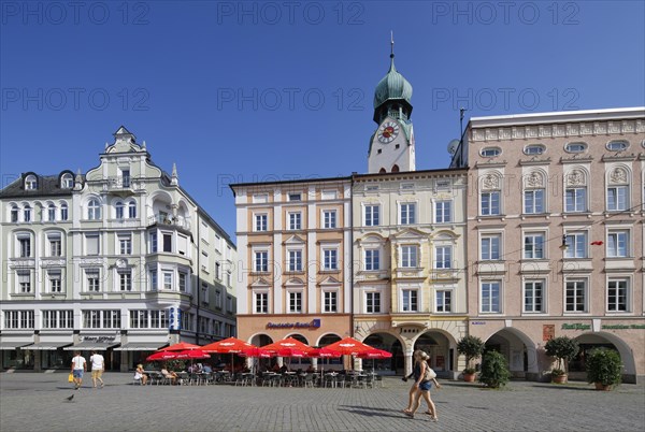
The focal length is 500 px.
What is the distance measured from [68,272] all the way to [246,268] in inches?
645

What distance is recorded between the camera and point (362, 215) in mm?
37750

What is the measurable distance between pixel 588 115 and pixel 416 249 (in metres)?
15.3

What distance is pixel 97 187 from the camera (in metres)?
43.3

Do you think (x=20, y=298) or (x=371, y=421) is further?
(x=20, y=298)

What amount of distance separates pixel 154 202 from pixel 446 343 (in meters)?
26.9

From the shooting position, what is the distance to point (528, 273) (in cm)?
3481

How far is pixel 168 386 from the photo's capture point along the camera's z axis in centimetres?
2653

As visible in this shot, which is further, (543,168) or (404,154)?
(404,154)

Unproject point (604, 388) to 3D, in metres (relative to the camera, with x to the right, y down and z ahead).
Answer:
(14.72, 9.00, 26.09)

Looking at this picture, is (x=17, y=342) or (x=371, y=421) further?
(x=17, y=342)

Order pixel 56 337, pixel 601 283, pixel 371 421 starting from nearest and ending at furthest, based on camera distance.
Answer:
1. pixel 371 421
2. pixel 601 283
3. pixel 56 337

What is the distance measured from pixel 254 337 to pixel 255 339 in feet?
0.86

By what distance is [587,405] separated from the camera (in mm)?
18375

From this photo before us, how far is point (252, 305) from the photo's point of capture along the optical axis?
38312 millimetres

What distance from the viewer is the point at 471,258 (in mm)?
35688

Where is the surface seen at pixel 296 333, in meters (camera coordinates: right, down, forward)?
(-1.96, 8.78, 37.31)

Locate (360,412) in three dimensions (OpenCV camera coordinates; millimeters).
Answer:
(1168, 6003, 15305)

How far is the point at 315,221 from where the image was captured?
38.3m

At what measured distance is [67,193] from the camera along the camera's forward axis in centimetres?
4359

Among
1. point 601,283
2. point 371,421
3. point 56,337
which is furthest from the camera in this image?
point 56,337

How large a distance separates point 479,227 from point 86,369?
31.6 meters

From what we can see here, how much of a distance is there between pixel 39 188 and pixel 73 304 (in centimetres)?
1145
